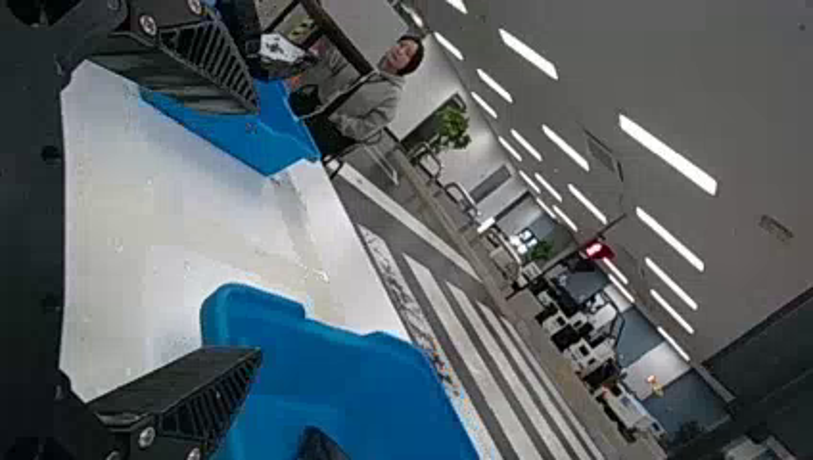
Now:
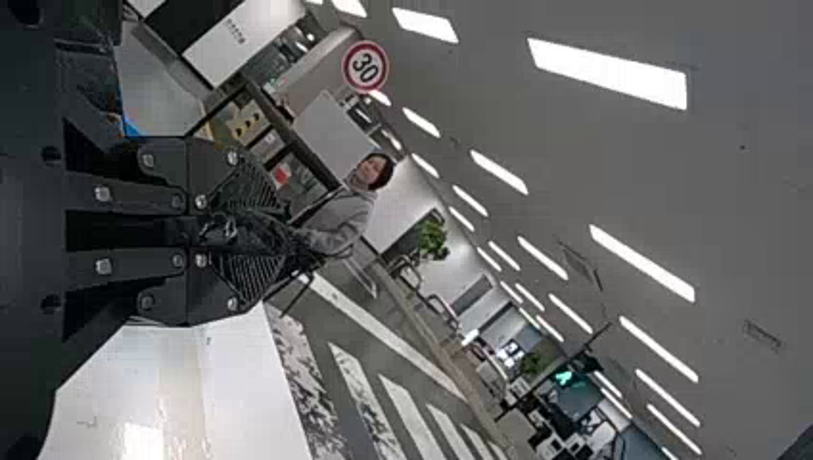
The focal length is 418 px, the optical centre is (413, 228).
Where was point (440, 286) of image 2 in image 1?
[459, 175]
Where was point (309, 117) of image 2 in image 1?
out of view
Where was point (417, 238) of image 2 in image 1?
[437, 125]
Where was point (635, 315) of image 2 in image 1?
[652, 206]
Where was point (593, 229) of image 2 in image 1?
[623, 119]
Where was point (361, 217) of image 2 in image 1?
[389, 103]
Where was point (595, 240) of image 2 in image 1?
[623, 130]
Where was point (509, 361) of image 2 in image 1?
[522, 247]
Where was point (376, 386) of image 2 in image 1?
[401, 264]
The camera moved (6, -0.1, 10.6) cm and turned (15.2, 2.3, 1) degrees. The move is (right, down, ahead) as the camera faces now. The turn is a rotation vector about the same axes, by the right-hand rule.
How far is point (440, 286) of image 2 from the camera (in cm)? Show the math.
Same point in image 1: (459, 175)
Lens distortion: small
Without the rotation = (459, 175) rotated by (-15.2, -2.3, -1) degrees = (442, 286)
Disparity in x = 442 - 440 = 2 px, too small to triangulate
Estimated depth ≈ 788.1 cm
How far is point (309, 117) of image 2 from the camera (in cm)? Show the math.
Same point in image 1: out of view, so can't triangulate
Estimated depth ≈ 191.3 cm
